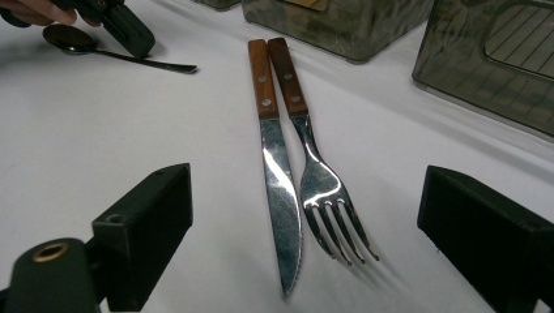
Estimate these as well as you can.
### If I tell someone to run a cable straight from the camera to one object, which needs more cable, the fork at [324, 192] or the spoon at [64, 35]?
the spoon

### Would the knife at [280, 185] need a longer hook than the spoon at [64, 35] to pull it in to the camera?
no

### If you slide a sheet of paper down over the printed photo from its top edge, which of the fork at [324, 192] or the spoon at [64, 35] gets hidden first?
the spoon

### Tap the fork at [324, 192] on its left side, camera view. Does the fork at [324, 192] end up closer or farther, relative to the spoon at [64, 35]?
farther

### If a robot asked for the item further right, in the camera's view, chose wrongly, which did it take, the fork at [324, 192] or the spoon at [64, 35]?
the spoon

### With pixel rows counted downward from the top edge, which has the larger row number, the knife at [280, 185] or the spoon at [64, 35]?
the knife

